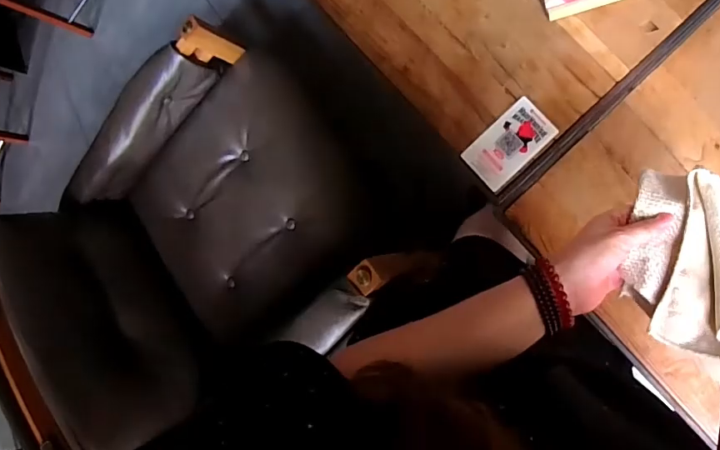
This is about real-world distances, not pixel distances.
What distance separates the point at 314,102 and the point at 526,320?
0.858 m

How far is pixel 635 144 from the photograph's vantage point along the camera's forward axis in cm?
59.0

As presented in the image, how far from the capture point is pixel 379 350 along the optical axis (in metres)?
0.388

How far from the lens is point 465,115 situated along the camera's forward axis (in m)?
0.681

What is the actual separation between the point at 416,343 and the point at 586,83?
448 millimetres

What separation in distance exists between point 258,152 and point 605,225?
845 millimetres

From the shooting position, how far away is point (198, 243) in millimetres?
1133

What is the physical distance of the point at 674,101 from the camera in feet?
1.862

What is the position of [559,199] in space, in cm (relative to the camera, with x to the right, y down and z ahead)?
(25.7, -3.2, 62.8)

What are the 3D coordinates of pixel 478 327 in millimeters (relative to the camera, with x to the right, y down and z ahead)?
(89, 79, 380)

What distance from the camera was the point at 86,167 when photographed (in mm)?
1112

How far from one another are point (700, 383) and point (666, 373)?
0.052 m

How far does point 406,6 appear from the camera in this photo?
0.714m

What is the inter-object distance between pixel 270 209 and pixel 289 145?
140 millimetres

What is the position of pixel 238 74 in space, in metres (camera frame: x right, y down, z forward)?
(-0.288, -0.333, 1.120)

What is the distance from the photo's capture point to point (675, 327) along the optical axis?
0.368 meters

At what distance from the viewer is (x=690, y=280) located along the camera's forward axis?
365mm
